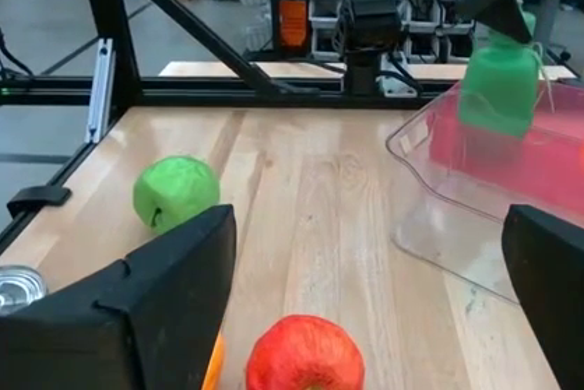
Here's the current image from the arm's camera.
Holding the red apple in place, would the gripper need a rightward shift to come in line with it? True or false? false
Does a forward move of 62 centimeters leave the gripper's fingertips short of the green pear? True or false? false
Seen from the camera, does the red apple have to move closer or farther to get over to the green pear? farther
